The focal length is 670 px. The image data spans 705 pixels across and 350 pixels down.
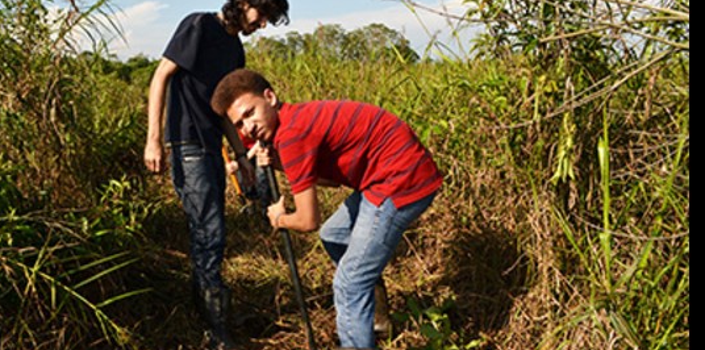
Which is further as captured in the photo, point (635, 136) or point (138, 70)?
point (138, 70)

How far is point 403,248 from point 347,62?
8.24ft

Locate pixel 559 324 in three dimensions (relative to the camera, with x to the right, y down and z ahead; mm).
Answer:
(809, 588, 2709)

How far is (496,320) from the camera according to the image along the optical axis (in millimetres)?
3125

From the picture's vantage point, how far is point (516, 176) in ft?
10.1

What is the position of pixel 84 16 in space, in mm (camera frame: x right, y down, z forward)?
(-1218, -724, 2993)

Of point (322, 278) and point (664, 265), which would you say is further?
point (322, 278)

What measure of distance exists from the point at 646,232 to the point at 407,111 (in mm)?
1635

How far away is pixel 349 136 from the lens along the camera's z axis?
2478 millimetres

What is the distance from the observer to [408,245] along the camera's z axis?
3.79 meters

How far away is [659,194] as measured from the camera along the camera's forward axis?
96.5 inches

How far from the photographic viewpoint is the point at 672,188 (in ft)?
8.12

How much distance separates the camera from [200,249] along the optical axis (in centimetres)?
286

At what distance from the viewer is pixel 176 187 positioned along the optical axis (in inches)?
113

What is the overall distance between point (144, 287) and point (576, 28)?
221 cm

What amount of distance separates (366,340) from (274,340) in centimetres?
72

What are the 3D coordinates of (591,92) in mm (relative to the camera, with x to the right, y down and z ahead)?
(963, -331, 2854)

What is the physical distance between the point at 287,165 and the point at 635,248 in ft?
4.25

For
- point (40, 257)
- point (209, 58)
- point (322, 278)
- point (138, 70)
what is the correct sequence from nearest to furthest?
point (40, 257)
point (209, 58)
point (322, 278)
point (138, 70)

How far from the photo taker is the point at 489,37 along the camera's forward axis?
3.11m

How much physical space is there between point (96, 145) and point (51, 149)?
2.12 ft

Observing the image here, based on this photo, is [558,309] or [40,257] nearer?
[40,257]

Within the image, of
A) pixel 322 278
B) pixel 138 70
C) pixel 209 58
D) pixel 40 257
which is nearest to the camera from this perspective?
pixel 40 257
